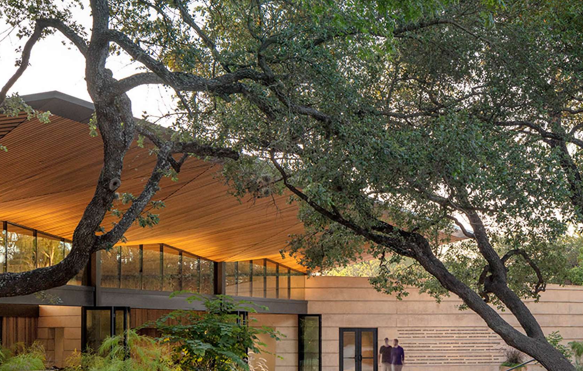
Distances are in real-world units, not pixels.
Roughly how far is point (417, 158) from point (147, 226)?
3620 mm

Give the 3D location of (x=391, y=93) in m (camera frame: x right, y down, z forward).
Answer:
(1.45, -1.33, 11.44)

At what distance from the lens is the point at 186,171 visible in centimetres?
1642

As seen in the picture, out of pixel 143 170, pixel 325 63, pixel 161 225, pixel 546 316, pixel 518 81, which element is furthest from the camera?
pixel 546 316

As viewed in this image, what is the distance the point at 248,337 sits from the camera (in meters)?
13.0

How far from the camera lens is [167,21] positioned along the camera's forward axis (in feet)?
33.6

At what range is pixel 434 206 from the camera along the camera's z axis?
441 inches

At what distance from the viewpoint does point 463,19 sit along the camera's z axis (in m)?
11.0

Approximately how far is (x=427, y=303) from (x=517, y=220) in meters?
21.8

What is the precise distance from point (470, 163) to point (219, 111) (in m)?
3.97

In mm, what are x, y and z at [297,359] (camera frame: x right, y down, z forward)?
(256, 7318, 32625)

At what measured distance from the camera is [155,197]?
17.8 metres

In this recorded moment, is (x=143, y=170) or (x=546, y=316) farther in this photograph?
(x=546, y=316)

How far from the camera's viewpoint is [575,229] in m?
13.8

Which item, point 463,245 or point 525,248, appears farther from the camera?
point 463,245

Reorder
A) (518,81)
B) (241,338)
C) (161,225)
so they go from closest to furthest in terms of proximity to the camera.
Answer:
(518,81)
(241,338)
(161,225)

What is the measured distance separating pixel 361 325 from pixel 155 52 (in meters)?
23.7

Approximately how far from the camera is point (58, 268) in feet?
31.1

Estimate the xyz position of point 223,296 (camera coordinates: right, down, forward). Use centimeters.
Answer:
(-116, 190, 1332)

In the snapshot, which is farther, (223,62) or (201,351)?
(201,351)

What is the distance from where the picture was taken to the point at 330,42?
947 cm

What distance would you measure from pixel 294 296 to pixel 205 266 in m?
5.90

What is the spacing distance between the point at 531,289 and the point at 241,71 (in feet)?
38.3
